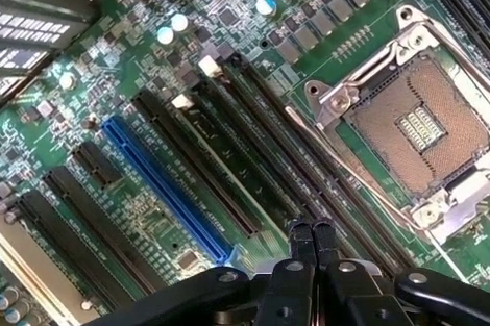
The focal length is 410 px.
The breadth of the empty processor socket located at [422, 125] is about 47 mm.
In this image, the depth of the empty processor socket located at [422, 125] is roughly 198 mm.
